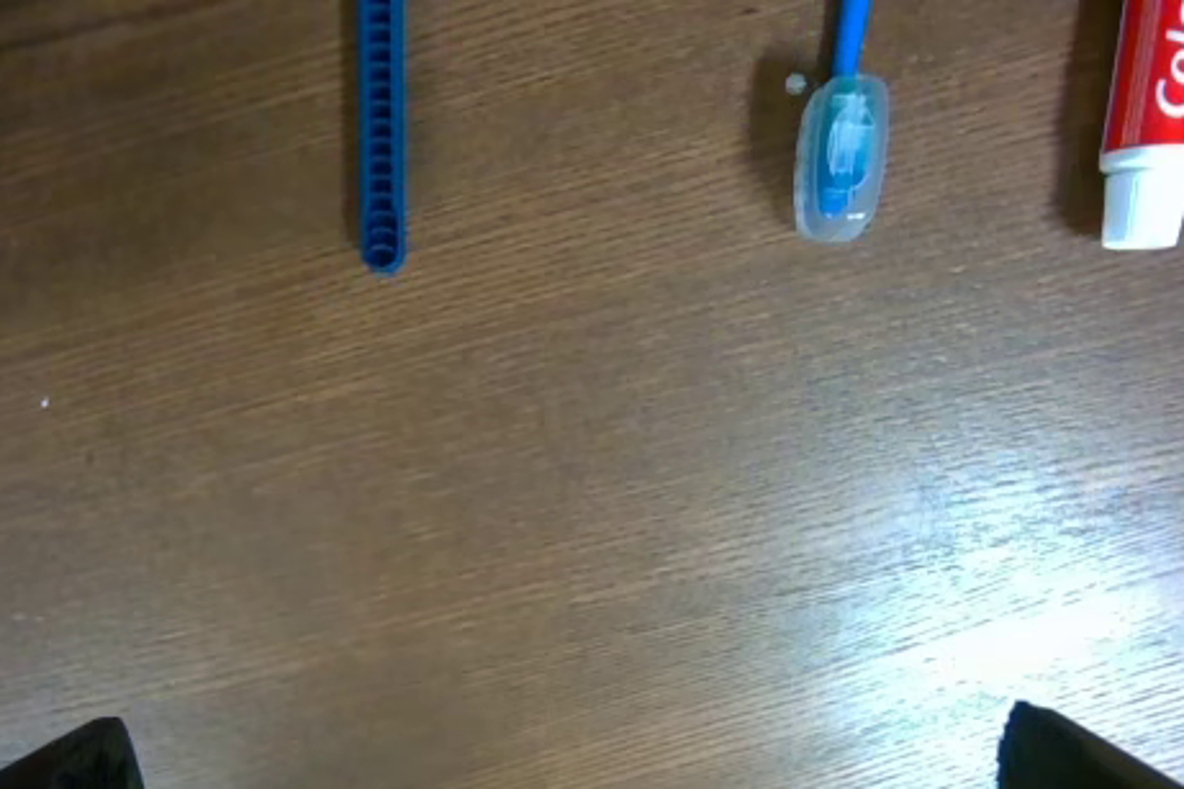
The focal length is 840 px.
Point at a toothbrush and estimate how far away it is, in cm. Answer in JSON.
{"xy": [843, 119], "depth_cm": 19.8}
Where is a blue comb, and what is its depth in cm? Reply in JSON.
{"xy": [381, 42], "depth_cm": 20.8}
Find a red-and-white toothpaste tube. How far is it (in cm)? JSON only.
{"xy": [1164, 155], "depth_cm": 20.2}
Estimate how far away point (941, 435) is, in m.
0.236
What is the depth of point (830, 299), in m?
0.229
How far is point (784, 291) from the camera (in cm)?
22.8
